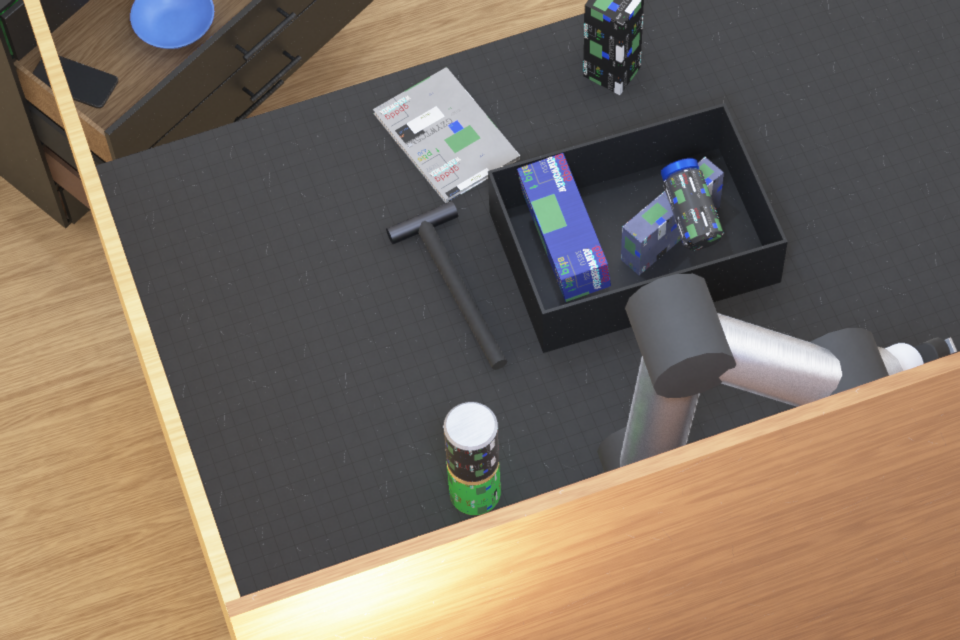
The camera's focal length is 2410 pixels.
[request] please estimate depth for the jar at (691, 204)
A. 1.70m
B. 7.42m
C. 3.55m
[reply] C
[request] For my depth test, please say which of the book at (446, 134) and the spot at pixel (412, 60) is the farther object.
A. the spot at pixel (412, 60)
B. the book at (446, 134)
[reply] A
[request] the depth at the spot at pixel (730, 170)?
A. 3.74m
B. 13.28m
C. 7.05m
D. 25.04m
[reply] A
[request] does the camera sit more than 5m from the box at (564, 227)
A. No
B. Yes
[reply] A
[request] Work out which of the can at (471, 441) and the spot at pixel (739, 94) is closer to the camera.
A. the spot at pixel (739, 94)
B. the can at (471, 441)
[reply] B
